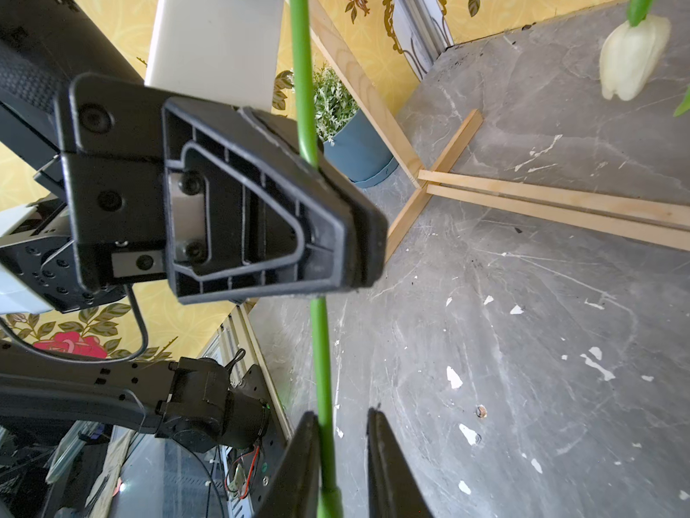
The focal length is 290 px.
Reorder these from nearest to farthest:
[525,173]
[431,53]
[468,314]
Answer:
[468,314] → [525,173] → [431,53]

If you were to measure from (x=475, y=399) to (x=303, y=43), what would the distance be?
0.294 m

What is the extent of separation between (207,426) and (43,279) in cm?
23.8

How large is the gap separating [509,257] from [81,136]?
35.3 cm

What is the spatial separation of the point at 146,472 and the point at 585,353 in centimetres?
75.5

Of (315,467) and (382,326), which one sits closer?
(315,467)

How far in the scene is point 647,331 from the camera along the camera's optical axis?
0.741 ft

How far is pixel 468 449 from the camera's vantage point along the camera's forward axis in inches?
10.15

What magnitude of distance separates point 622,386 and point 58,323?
0.832 m

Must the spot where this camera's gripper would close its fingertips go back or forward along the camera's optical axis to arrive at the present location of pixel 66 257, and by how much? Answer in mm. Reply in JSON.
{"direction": "forward", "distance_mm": 96}

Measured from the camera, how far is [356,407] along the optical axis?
347 millimetres

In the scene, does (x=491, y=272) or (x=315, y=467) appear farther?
(x=491, y=272)

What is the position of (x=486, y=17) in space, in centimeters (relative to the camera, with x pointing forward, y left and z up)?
(58.1, -27.5, 44.1)

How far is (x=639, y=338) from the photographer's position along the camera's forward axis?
0.227 metres

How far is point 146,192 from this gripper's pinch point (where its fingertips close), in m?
0.101

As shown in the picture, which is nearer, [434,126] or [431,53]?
[434,126]

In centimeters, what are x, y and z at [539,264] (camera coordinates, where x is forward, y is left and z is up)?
(30.1, -19.6, -0.5)

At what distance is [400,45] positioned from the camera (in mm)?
674

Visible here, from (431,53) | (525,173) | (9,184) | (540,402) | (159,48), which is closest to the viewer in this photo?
(159,48)

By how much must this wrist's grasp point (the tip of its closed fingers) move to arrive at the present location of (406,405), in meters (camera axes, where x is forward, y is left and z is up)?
(0.217, -0.067, -0.094)

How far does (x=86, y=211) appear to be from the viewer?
3.72 inches

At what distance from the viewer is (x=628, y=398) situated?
214 millimetres

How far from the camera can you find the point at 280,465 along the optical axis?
0.239 feet

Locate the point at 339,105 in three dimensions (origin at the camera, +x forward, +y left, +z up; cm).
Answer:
(48.6, 0.9, 23.7)

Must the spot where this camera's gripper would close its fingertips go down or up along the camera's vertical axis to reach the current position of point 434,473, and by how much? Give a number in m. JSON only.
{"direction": "down", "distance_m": 0.129}

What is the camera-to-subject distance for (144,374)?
1.074 ft

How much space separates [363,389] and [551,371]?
19.3cm
